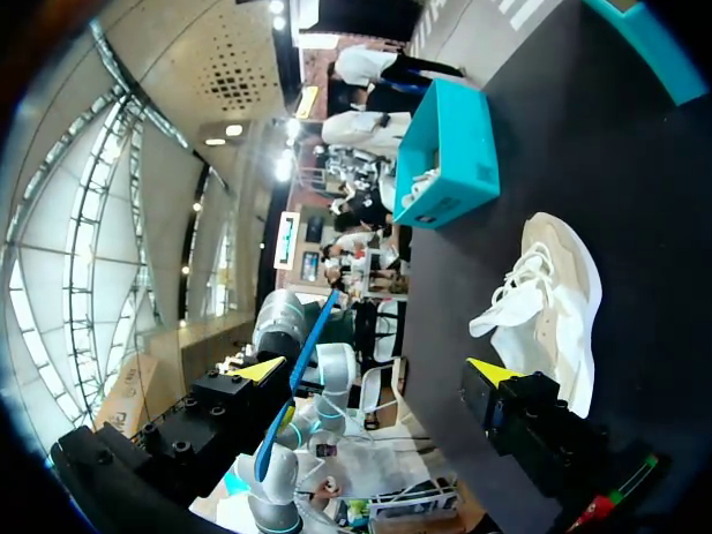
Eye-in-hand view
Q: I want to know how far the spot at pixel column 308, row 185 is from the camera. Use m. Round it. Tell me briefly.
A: About 5.7 m.
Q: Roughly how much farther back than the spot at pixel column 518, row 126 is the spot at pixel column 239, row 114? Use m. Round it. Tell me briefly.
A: 4.2 m.
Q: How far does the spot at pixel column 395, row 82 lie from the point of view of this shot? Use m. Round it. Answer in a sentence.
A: The spot at pixel column 395, row 82 sits about 1.9 m away.
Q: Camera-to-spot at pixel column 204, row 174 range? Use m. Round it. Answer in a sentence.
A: I'd say 5.2 m.
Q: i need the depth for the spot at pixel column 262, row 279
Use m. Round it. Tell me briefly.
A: Roughly 6.2 m from the viewpoint.
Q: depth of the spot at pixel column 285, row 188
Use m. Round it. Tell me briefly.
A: 5.8 m.
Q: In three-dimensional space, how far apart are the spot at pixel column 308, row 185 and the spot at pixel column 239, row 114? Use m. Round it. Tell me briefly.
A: ~2.6 m
